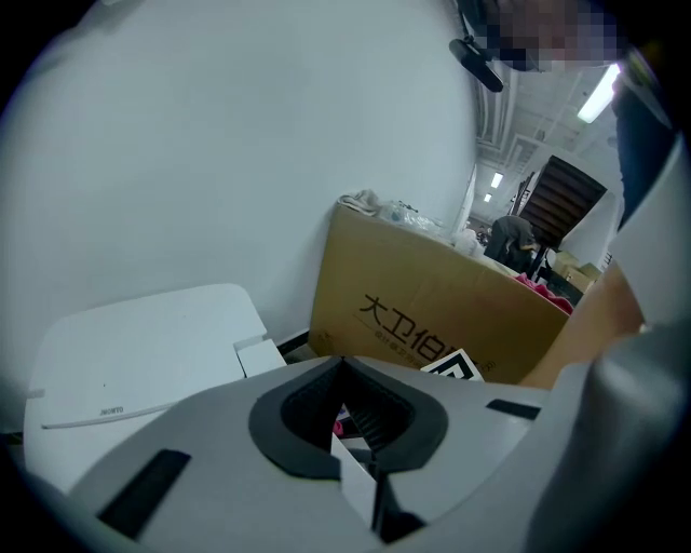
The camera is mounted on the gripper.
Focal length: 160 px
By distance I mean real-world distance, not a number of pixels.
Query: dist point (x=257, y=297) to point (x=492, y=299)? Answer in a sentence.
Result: It's about 57.9 centimetres.
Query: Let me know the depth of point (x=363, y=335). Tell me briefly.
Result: Somewhere near 49.2 centimetres.
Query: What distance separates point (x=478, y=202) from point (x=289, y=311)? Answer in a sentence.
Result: It's about 552.2 centimetres.
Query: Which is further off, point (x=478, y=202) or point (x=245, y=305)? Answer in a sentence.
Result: The farther one is point (x=478, y=202).
